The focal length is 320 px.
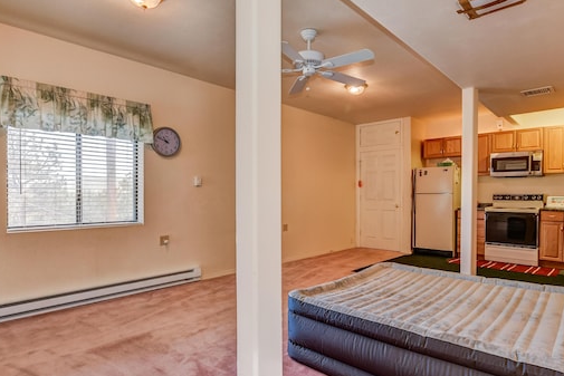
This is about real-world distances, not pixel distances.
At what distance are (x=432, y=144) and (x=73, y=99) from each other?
5.74m

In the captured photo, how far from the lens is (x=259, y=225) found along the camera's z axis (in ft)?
3.87

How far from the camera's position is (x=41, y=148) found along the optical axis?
10.7ft

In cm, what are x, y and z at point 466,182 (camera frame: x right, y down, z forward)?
(216, -6, 363)

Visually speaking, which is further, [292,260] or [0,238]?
[292,260]

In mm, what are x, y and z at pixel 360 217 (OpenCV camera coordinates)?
(1645, 610, 6625)

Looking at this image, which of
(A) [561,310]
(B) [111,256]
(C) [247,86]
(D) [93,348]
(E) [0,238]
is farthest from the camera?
(B) [111,256]

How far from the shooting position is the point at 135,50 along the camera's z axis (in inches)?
138

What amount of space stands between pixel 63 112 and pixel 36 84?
0.96ft

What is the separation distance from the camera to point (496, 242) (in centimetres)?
503

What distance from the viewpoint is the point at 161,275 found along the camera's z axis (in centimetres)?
386

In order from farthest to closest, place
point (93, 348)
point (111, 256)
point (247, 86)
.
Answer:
1. point (111, 256)
2. point (93, 348)
3. point (247, 86)

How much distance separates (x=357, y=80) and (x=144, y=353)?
3.00 metres

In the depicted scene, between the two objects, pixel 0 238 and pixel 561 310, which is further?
pixel 0 238

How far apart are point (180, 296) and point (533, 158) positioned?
556 centimetres

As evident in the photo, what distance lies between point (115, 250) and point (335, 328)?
268 cm

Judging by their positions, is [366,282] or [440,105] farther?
[440,105]

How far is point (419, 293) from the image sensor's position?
2.36m

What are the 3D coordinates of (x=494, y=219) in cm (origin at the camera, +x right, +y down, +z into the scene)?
(351, 52, 507)

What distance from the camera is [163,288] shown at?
12.6 feet

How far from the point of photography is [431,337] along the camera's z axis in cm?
161

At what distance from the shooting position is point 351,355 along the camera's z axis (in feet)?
6.09

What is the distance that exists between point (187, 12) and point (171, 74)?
1502 millimetres
